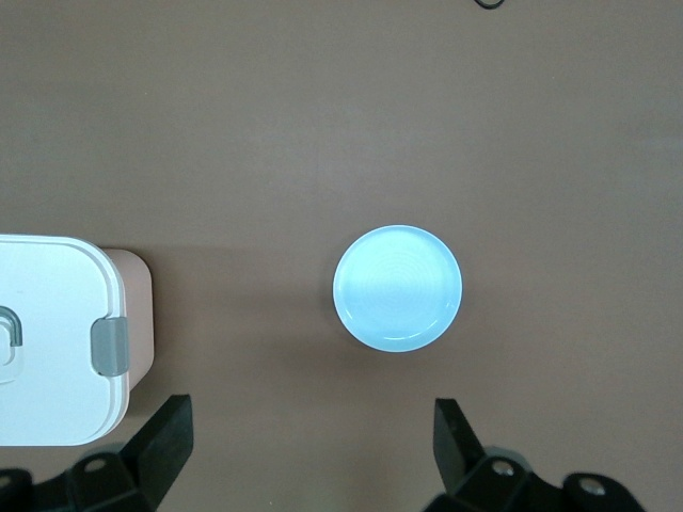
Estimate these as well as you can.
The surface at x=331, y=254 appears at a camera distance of 0.61 m.
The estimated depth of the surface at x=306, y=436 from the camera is 0.64 m.
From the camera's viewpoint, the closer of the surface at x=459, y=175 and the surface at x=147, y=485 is the surface at x=147, y=485.
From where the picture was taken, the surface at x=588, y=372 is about 0.63 m away.
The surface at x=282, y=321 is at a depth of 0.61 m.
